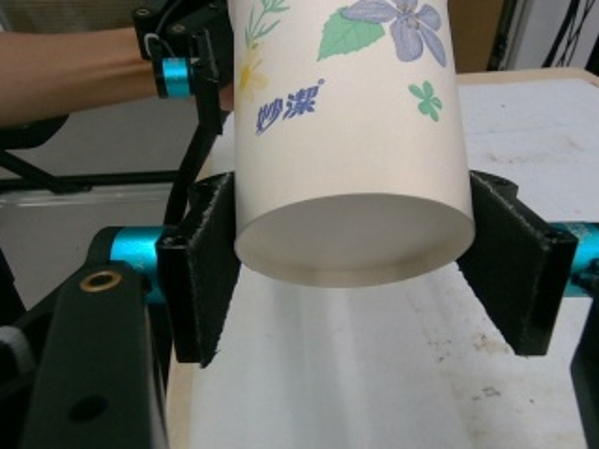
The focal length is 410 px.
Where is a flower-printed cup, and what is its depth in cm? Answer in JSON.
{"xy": [356, 216], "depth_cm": 8.3}
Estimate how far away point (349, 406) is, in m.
0.217
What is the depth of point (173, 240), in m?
0.077
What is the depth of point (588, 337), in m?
0.075
